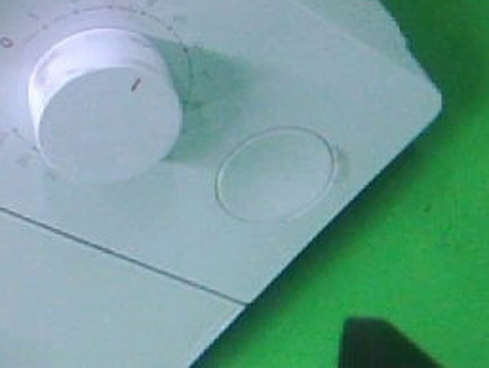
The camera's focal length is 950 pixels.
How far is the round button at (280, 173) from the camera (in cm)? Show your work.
Actual span ~ 3.4 cm
Opposite edges: (222, 203), (331, 148)
Span in pixels = sqrt((331 - 222)**2 + (203 - 148)**2) = 122 px
Distance = focal length * actual span / span in pixels = 950 * 3.4 / 122 = 26.5 cm
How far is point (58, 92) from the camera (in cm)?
22.1
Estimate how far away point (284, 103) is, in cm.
25.3
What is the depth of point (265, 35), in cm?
24.0
